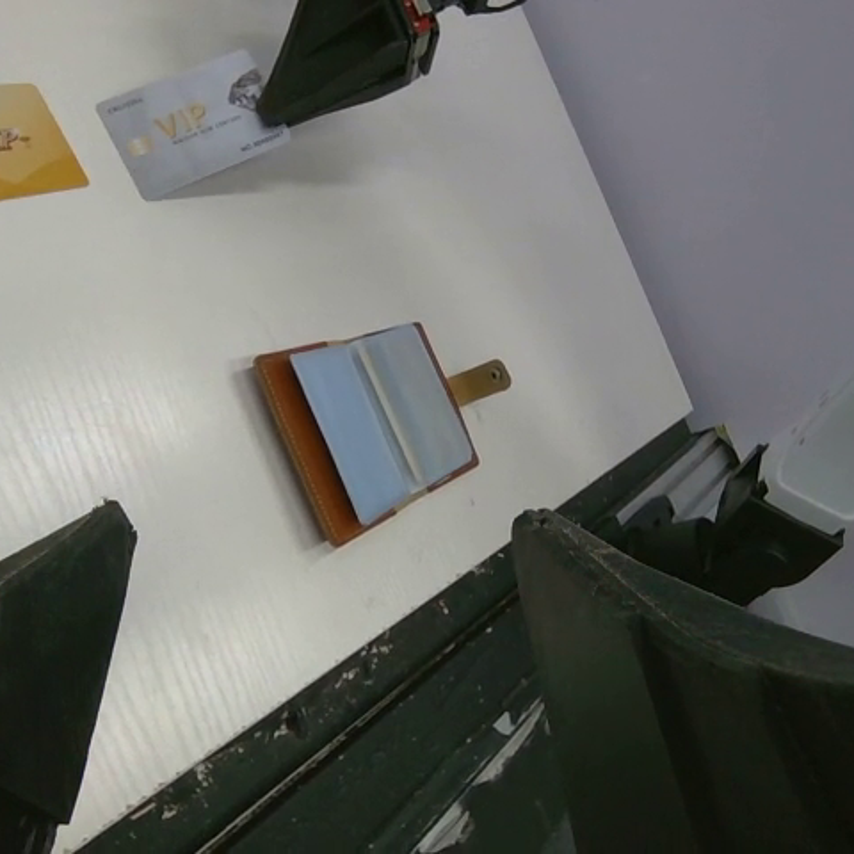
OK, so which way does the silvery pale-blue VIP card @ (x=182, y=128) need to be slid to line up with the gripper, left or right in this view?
right
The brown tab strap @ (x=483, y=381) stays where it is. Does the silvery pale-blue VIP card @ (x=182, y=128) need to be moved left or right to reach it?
right
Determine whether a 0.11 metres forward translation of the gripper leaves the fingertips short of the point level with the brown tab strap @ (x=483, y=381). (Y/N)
Y
